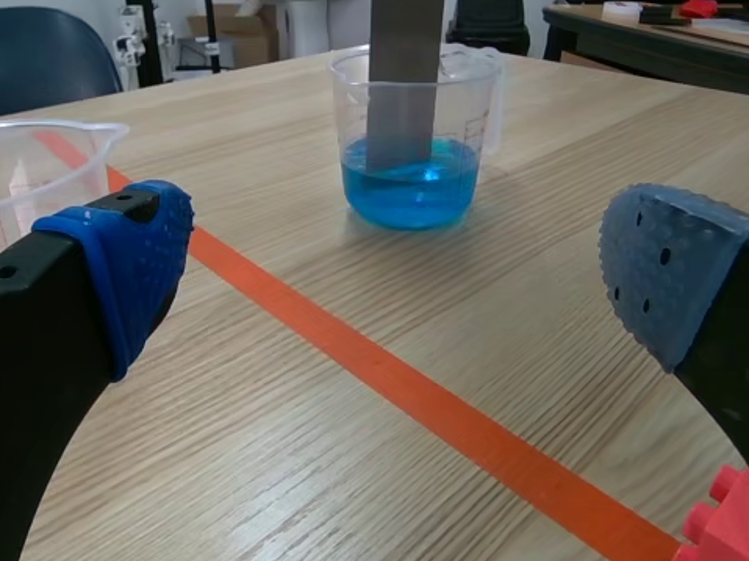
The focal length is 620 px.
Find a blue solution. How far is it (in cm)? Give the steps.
Location: (429, 192)
Opposite edges: (345, 185), (474, 182)
Span in the image = sqrt((474 - 345)^2 + (185 - 182)^2) = 129 px
True span: about 7.2 cm
Depth = focal length * true span / span in the image = 620 * 7.2 / 129 = 34.6 cm
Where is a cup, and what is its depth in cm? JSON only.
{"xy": [415, 138], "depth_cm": 31.5}
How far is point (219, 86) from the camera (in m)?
0.65
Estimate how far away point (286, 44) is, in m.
2.53
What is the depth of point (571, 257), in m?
0.32
